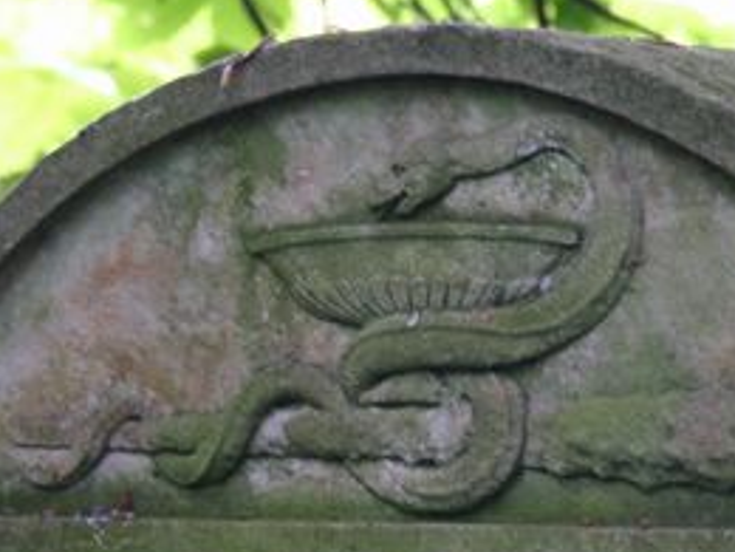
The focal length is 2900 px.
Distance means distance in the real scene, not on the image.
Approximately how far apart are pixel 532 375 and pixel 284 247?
0.37 m

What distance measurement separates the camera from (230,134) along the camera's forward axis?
3.61 meters

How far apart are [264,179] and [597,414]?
0.54 meters

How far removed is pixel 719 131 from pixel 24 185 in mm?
937

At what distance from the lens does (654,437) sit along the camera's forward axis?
331cm

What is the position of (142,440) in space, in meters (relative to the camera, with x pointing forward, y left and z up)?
(3.65, 0.28, -0.20)

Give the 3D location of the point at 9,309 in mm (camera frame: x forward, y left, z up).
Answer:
(3745, 453, -43)

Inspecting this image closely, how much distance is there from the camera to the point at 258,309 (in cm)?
359

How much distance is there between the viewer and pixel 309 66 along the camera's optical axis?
3507 mm

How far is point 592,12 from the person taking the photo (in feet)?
17.9

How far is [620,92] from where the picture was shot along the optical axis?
3299 mm

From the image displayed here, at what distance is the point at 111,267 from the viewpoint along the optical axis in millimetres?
3681

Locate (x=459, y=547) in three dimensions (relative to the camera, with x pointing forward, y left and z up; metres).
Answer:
(3.39, -0.11, -0.32)

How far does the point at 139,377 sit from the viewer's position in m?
3.66

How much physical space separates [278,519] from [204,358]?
8.9 inches

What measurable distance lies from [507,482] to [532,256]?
0.27 m

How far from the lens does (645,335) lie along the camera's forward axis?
3341 millimetres

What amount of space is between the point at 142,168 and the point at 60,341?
247mm
